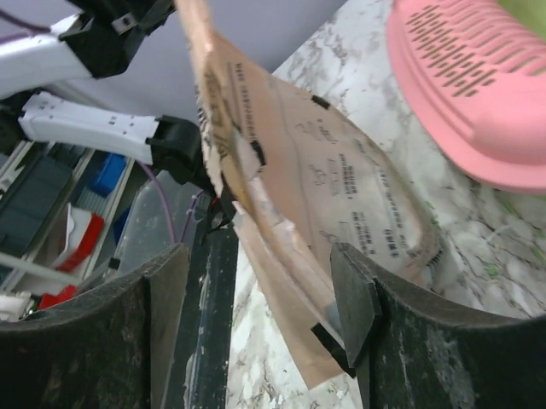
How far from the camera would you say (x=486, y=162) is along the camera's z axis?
0.177 metres

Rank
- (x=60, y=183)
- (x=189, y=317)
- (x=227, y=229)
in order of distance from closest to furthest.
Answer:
(x=189, y=317)
(x=227, y=229)
(x=60, y=183)

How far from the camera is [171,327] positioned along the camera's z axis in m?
0.121

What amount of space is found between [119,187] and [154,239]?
1936 millimetres

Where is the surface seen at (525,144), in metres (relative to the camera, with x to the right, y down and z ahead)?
(0.119, -0.029, 0.157)

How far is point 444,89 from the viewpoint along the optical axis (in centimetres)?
20.9

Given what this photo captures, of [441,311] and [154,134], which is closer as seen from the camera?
[441,311]

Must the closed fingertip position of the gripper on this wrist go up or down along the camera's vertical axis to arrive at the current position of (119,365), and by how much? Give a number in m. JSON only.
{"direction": "down", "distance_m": 0.020}

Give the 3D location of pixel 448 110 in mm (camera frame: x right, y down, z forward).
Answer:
(107, -59, 205)

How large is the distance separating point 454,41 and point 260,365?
0.332 meters

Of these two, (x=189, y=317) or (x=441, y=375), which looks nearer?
(x=441, y=375)

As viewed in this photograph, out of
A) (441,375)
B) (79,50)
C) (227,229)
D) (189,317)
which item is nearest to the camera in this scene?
(441,375)

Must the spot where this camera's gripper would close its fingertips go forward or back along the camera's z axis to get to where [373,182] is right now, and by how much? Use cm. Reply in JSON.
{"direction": "forward", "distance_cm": 6.6}

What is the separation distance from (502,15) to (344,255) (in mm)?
210

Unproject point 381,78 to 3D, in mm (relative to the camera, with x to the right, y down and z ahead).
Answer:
(134, -160, 419)

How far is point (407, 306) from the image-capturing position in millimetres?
77

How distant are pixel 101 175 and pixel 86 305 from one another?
2639 mm

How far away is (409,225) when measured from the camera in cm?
21.0

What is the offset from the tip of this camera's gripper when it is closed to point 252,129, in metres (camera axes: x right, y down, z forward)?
(-0.006, -0.064, 0.050)

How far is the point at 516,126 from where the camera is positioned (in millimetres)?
157

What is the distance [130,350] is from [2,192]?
2.241m

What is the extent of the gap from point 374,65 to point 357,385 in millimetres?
432

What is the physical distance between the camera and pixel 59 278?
174.6 centimetres

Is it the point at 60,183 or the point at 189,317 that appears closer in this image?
the point at 189,317

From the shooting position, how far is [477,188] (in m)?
0.262

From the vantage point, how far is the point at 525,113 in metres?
0.154

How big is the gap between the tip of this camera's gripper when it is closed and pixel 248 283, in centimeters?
29.0
